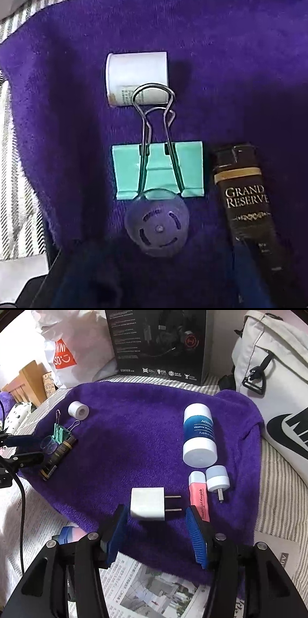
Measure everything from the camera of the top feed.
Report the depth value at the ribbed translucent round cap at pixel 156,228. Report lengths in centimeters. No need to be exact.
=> 15 centimeters
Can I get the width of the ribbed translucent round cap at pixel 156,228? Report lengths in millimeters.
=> 30 millimeters
